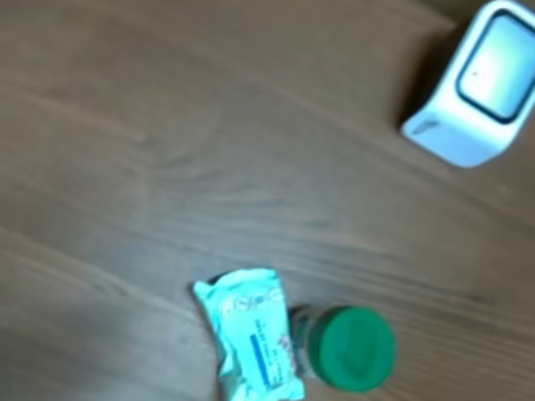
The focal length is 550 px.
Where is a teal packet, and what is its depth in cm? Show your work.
Position in the image: (244, 306)
Endpoints: (220, 353), (288, 336)
Span in pixels = sqrt((288 - 220)**2 + (353 - 336)**2) = 70 px
Real span ~ 5.8 cm
Depth = focal length * real span / span in pixels = 550 * 5.8 / 70 = 45.6 cm
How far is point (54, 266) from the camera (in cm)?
43.9
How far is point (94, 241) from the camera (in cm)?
44.9
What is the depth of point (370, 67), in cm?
53.0
